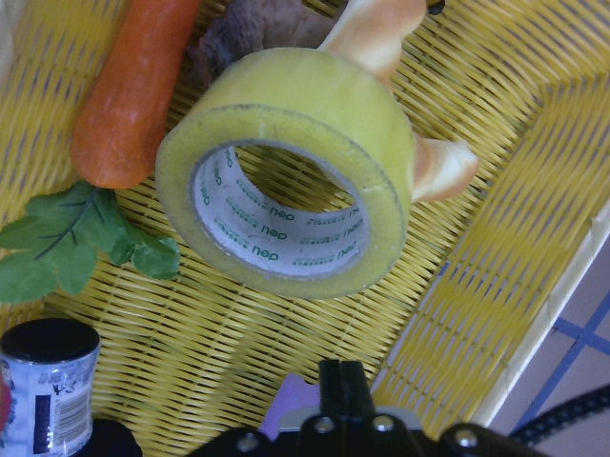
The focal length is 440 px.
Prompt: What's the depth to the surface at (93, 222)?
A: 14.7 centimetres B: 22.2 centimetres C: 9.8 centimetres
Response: B

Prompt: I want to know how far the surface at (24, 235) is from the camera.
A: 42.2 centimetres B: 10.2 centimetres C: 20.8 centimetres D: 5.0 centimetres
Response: C

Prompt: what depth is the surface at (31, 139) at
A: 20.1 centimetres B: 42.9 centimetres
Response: A

